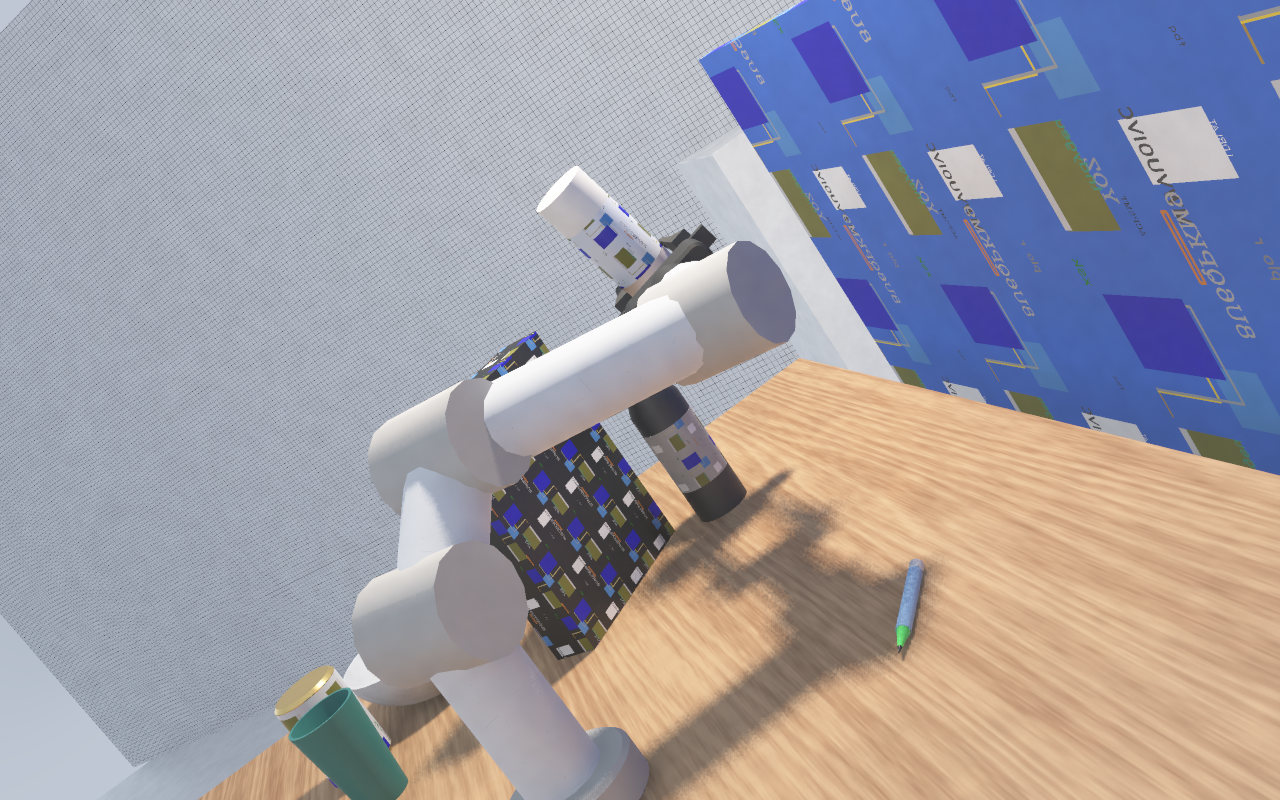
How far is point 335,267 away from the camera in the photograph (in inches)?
158.59

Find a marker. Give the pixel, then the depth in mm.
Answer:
[909,602], 936 mm

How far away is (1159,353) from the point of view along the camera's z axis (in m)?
1.076

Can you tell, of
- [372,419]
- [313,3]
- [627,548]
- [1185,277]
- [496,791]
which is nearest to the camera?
[1185,277]

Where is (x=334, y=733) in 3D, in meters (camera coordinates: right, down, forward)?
(-0.286, 0.312, 1.182)

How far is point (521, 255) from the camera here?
378.5 cm

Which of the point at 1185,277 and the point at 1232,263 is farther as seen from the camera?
the point at 1185,277

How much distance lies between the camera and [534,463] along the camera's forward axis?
1.268 metres

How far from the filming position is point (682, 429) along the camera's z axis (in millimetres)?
1328

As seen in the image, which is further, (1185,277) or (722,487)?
(722,487)

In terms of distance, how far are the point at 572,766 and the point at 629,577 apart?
0.394 meters

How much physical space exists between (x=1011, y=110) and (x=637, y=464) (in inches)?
118.46

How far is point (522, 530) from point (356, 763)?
0.268 meters

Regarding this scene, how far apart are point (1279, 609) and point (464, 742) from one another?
30.68 inches

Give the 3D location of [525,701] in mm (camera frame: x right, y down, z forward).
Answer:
(-83, 220, 921)

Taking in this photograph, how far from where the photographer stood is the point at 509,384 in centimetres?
97.9

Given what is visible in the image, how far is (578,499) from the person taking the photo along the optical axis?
129.8 centimetres

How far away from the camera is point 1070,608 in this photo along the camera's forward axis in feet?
2.712
